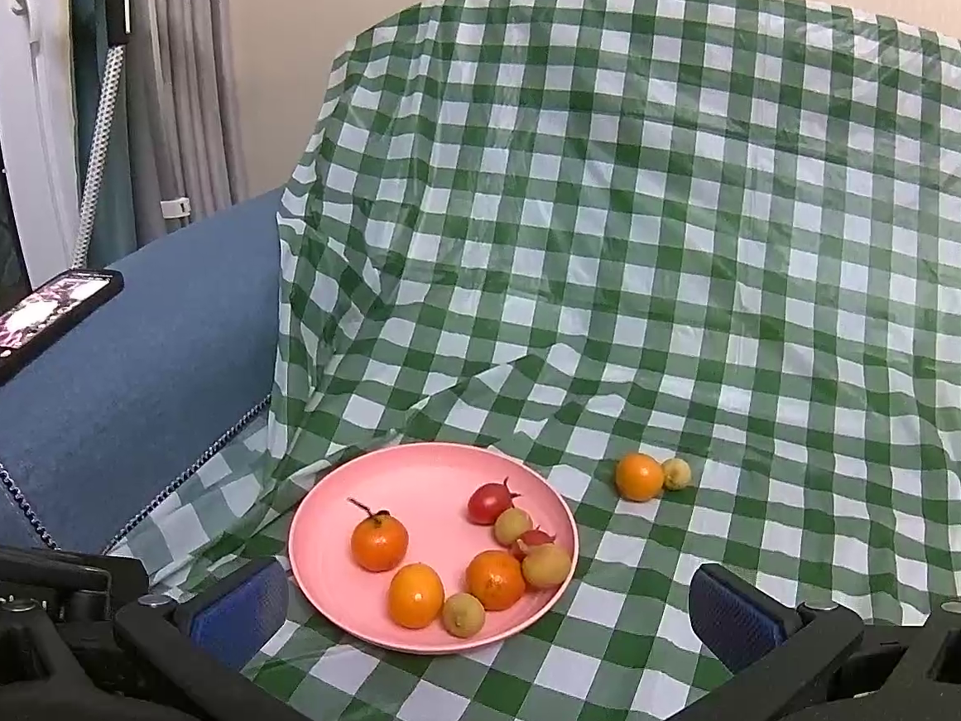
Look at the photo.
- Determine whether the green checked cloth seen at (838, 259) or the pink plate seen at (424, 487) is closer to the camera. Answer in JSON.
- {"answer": "pink plate"}
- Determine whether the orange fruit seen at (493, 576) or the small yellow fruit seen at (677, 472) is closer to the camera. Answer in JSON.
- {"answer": "orange fruit"}
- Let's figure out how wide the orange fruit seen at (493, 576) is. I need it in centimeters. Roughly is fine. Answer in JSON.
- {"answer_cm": 4}
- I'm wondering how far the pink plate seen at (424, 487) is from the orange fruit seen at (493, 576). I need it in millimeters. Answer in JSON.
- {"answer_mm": 126}
